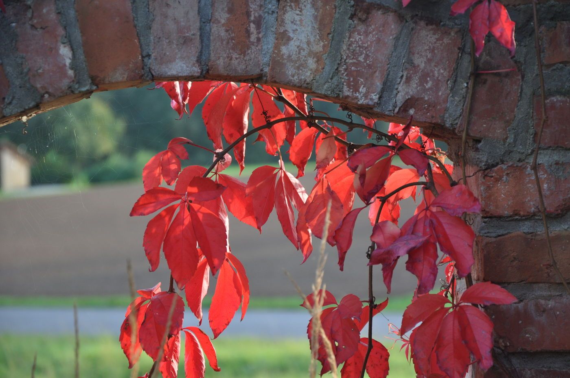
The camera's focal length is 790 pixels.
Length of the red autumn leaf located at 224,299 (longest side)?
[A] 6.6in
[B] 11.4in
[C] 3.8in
C
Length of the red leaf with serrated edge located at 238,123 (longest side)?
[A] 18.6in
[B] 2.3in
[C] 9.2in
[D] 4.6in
D
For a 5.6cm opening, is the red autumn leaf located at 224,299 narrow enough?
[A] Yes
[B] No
A
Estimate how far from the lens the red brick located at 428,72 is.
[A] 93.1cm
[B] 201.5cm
A
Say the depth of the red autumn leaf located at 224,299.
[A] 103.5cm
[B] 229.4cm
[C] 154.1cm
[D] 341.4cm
A
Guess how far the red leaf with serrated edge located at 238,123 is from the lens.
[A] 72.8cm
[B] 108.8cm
B
